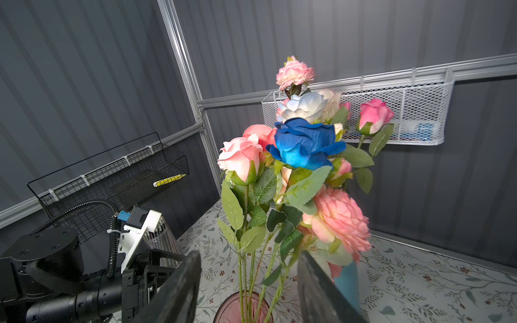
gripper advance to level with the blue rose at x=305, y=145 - 4 in
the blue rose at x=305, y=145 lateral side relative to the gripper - right
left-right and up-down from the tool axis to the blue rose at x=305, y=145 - 2 in to the right and 1 in up
